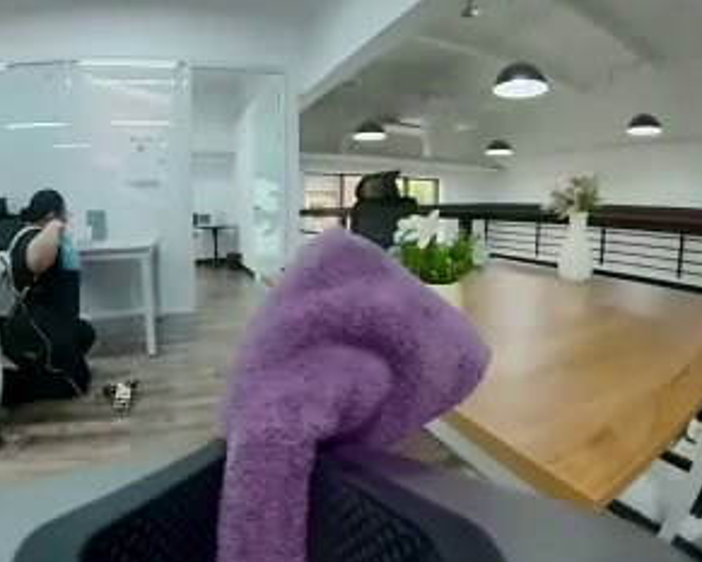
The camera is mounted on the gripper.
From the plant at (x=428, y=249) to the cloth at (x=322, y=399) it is 0.56 m.
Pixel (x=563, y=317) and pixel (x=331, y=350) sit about 0.73 m from each other.
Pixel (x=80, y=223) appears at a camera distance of 2.58 m.
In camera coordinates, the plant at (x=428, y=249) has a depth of 0.63 m.
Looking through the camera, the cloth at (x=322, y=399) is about 0.10 m away.
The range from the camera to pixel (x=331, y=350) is 0.10 m.
